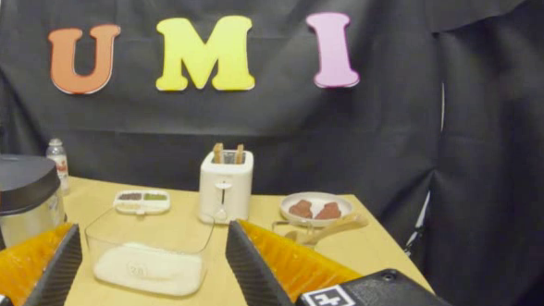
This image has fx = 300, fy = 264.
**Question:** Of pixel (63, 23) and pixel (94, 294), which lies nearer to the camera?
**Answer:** pixel (94, 294)

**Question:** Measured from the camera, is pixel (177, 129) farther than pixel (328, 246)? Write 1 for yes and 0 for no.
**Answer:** 1

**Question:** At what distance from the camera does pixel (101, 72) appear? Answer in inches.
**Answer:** 36.2 inches

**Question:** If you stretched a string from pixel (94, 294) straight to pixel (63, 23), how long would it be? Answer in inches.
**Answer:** 44.3 inches

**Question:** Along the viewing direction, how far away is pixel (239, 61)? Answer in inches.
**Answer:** 39.2 inches

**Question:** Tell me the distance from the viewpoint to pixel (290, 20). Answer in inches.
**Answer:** 38.9 inches

